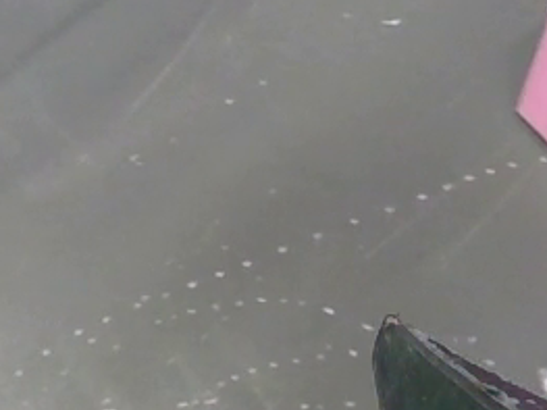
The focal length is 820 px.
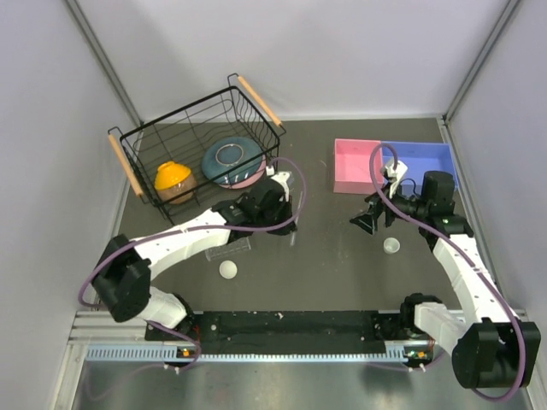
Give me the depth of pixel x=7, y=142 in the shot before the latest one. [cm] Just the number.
36.4
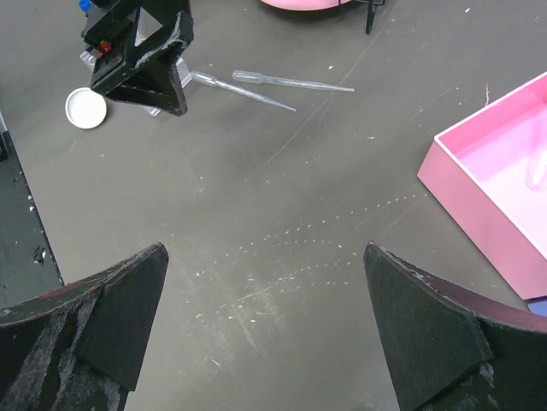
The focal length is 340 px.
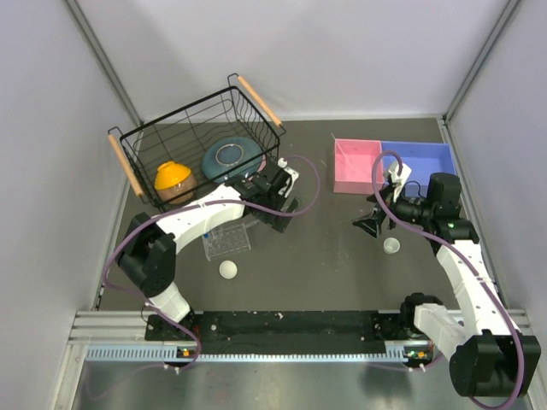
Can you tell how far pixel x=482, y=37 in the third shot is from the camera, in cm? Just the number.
39.9
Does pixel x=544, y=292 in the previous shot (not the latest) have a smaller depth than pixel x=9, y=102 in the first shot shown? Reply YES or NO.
YES.
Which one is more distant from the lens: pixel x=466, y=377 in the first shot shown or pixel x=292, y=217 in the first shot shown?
pixel x=292, y=217 in the first shot shown
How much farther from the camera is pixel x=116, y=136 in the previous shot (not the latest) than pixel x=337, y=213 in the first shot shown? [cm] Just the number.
9.5
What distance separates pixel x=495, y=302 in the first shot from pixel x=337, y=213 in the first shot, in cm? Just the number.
6.9
